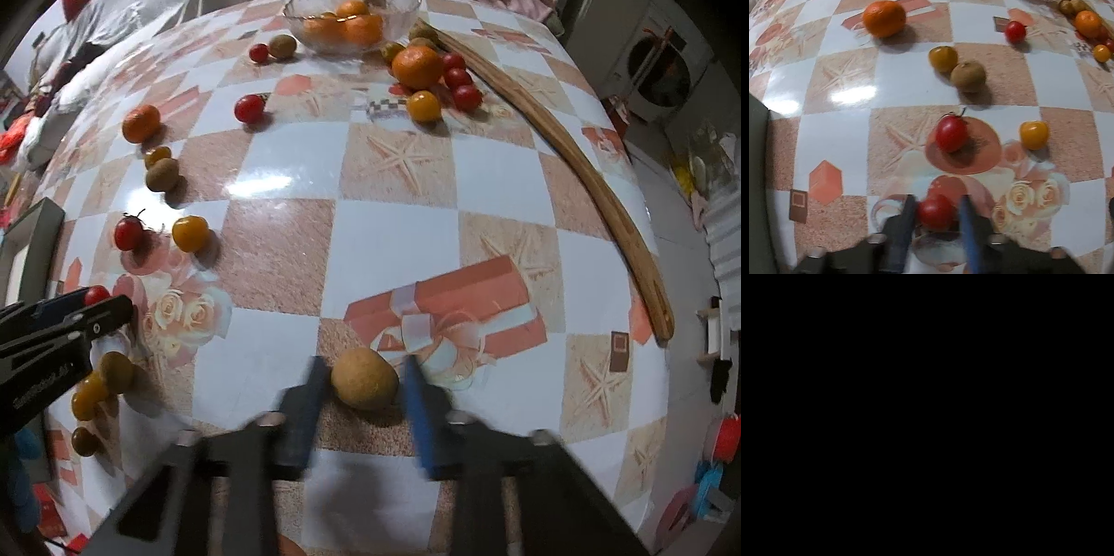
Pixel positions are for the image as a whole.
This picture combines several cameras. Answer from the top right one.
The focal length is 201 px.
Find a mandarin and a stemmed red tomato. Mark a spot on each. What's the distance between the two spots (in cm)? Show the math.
Mandarin: at (884, 18), depth ≈ 13.4 cm
Stemmed red tomato: at (951, 133), depth ≈ 11.9 cm
Offset in the image plane ≈ 11.0 cm
Depth offset = 13.4 - 11.9 = 1.5 cm
Straight-line distance = √(offset in the image plane² + depth offset²) = √(11.0² + 1.5²) = 11.1 cm
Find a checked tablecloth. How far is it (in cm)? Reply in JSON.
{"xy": [845, 128], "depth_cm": 13.8}
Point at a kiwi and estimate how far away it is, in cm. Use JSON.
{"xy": [967, 76], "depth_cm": 12.7}
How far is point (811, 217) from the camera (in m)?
0.121
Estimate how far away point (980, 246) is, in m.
0.075
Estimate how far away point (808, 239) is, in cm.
11.7
